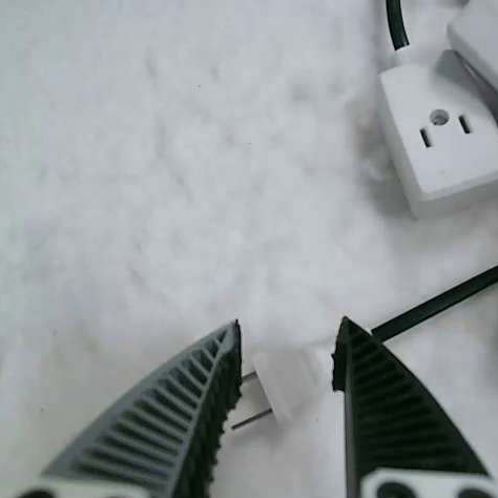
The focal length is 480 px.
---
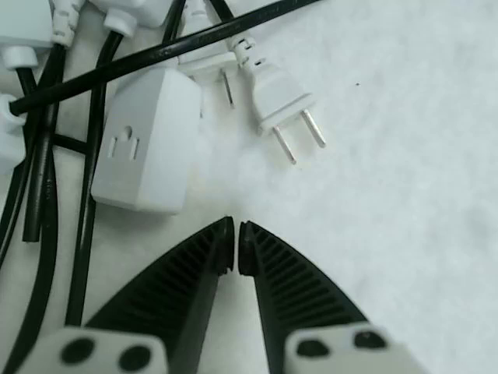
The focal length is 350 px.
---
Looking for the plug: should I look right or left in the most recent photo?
left
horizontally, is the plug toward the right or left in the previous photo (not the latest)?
right
